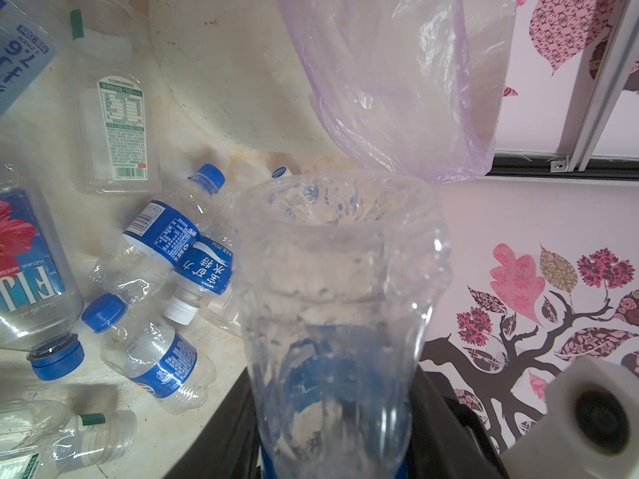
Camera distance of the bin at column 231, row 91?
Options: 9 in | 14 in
9 in
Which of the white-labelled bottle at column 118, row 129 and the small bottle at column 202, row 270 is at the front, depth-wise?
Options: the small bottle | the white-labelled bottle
the white-labelled bottle
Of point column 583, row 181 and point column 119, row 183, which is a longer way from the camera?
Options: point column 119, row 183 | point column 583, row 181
point column 583, row 181
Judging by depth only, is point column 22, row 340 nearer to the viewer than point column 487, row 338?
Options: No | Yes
Yes
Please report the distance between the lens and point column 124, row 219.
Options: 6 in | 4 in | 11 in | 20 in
11 in
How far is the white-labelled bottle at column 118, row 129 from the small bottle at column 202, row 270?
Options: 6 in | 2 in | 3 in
6 in
